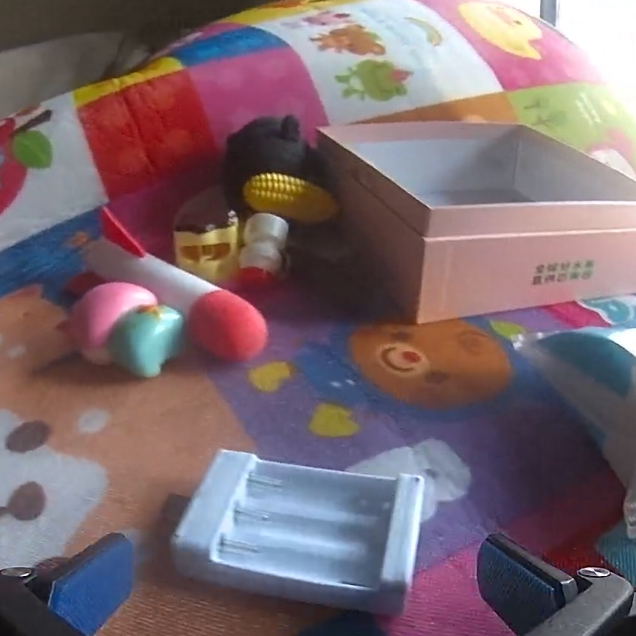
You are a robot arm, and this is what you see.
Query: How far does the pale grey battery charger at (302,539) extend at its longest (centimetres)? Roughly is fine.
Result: 8 centimetres
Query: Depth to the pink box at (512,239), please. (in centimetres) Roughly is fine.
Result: 28 centimetres
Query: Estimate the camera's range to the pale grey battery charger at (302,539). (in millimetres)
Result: 178 millimetres
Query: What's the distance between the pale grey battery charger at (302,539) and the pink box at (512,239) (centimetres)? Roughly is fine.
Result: 21 centimetres
